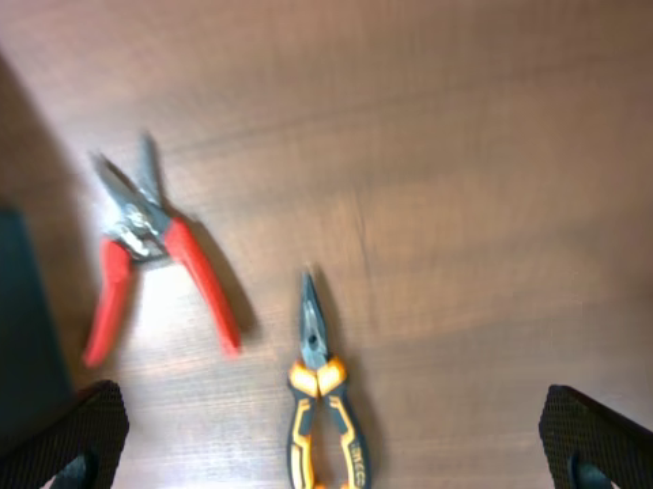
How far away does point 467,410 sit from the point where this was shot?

29.0 centimeters

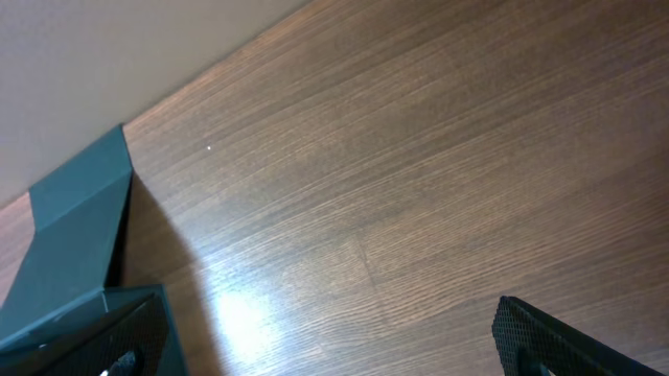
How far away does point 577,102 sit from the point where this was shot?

31.2 centimeters

